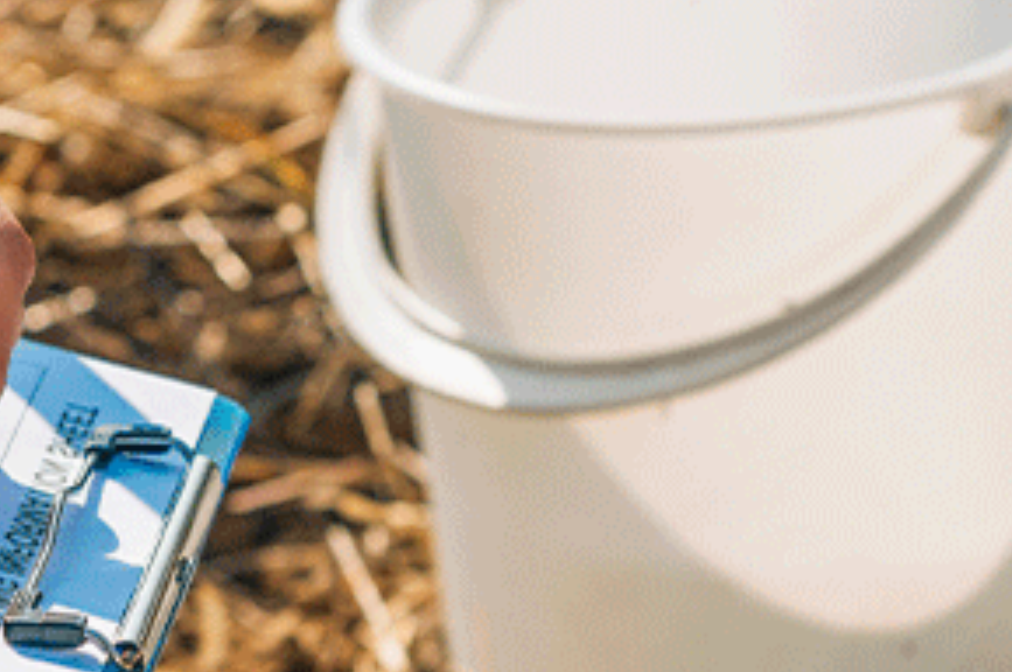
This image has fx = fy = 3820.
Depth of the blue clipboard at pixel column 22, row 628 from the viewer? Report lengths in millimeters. The blue clipboard at pixel column 22, row 628 appears at a camera distance of 862 mm.
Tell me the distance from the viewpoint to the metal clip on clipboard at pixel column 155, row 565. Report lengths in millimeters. Looking through the camera, the metal clip on clipboard at pixel column 155, row 565 is about 890 mm away.
